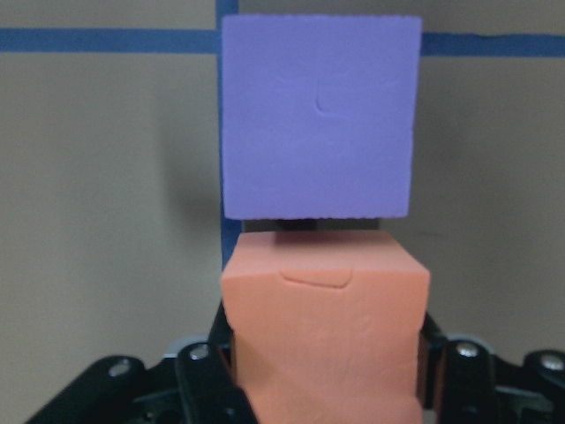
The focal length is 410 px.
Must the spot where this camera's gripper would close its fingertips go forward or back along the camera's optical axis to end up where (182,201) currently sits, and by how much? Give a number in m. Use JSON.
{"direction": "forward", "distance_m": 0.034}

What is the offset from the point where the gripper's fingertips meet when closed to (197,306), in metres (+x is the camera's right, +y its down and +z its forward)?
(-0.057, 0.009, 0.045)

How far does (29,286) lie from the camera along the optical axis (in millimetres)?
200

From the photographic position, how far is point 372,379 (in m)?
0.126

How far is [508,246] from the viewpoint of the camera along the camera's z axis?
20.2 centimetres

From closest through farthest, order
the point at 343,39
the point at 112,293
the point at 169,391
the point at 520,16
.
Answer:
1. the point at 169,391
2. the point at 343,39
3. the point at 520,16
4. the point at 112,293

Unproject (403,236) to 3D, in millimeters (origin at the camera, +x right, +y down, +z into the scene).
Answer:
(55, 12, 199)

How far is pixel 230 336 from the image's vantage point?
0.121m

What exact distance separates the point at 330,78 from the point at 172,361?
0.092m

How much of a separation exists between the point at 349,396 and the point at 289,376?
2.0 cm

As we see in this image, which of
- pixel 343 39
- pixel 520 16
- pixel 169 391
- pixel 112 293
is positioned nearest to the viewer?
pixel 169 391

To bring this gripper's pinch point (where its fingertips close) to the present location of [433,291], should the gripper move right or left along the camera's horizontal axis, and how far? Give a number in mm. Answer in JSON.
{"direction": "right", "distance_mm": 60}

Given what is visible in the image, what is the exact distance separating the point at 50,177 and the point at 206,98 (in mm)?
81

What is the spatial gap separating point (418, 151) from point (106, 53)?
0.146 m

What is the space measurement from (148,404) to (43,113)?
145mm

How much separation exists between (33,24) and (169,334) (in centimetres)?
15.4

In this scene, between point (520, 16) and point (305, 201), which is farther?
point (520, 16)

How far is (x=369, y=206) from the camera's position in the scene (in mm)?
132

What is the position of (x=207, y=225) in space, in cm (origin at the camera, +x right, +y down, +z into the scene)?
(-3.9, 0.7, 19.6)

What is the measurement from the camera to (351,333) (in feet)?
0.405

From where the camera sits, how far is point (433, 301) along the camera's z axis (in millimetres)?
207

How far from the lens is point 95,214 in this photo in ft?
0.636

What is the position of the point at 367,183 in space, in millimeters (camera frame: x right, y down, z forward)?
(25, -9, 131)

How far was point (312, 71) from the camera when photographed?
125 mm

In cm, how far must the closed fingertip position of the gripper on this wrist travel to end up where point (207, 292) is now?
6.8

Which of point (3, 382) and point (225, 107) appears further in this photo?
point (3, 382)

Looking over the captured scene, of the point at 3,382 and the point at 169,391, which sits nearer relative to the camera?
the point at 169,391
